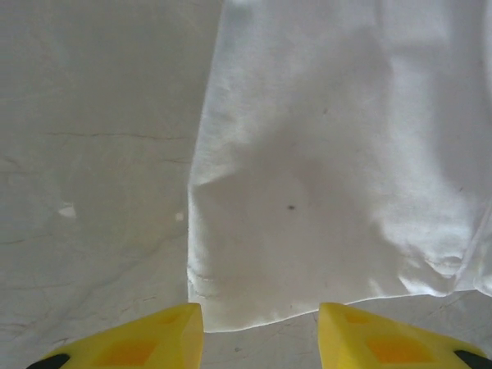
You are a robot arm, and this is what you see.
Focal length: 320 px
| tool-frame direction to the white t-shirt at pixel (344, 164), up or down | up |
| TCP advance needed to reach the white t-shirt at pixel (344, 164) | 5.1 centimetres |
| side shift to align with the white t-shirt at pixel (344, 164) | 3.3 centimetres right |
